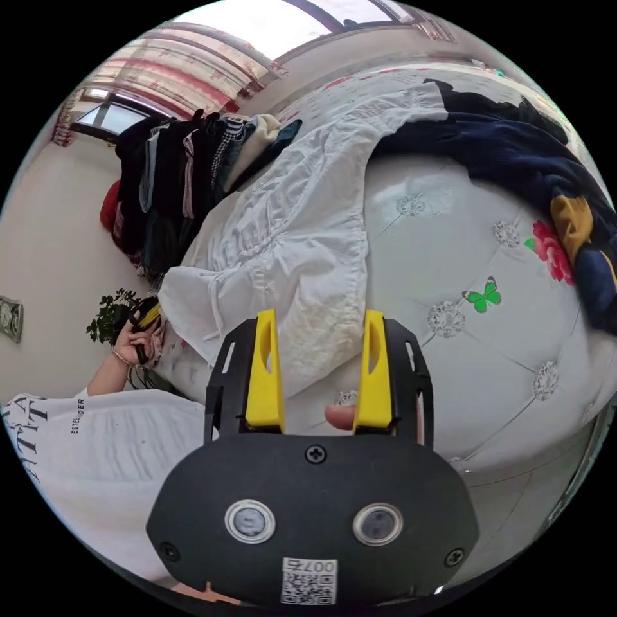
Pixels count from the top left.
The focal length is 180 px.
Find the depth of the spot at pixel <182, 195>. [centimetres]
57.1 centimetres.
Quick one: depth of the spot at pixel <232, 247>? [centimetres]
42.2 centimetres.
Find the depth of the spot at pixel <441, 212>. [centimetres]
17.5 centimetres.
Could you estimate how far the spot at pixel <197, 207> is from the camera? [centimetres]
65.0 centimetres.
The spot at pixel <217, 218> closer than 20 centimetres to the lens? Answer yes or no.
No.
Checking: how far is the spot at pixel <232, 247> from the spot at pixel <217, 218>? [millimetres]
262 millimetres.
